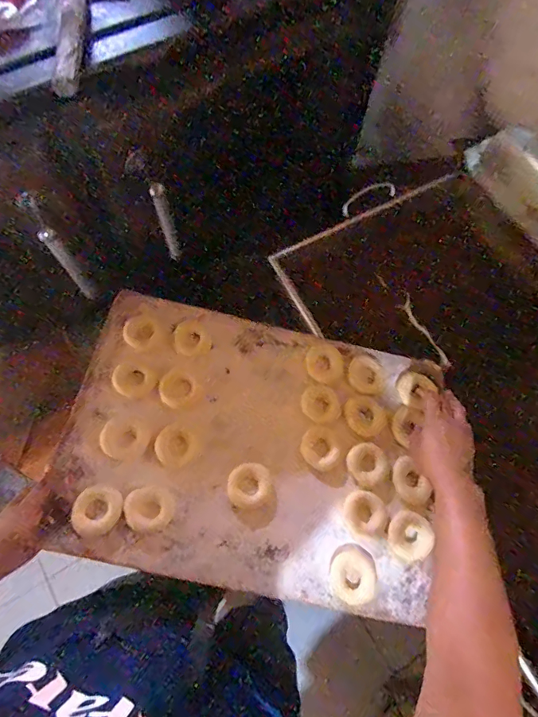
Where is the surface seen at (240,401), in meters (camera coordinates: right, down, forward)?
(-0.048, 0.072, 0.748)

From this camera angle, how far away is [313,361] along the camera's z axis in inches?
30.19

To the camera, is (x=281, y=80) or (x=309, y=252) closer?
(x=281, y=80)

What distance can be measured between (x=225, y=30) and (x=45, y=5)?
0.256m

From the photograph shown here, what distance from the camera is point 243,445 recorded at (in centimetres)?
71.2

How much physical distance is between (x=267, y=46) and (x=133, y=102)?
261 millimetres

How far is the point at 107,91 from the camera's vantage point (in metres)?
0.639

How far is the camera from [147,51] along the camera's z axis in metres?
0.645

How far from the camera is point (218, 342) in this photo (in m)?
0.775

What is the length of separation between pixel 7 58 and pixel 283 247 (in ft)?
1.711

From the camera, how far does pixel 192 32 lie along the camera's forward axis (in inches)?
26.11

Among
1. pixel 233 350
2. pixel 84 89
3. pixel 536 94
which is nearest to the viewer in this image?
pixel 84 89

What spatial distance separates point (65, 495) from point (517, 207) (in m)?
1.008

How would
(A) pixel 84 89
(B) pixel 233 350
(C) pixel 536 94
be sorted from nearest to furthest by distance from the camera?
(A) pixel 84 89, (B) pixel 233 350, (C) pixel 536 94

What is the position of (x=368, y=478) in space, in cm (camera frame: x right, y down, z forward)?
(15.6, 18.9, 70.2)

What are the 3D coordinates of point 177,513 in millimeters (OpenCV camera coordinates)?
(-135, 229, 655)

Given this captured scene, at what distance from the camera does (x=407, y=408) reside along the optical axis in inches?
30.18

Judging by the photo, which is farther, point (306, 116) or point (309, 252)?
point (309, 252)

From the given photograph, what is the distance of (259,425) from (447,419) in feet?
1.006

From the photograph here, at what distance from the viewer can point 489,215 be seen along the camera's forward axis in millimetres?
941

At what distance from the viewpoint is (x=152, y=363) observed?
73.4cm

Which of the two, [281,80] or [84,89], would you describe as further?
[281,80]

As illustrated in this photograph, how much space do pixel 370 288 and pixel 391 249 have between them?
92mm
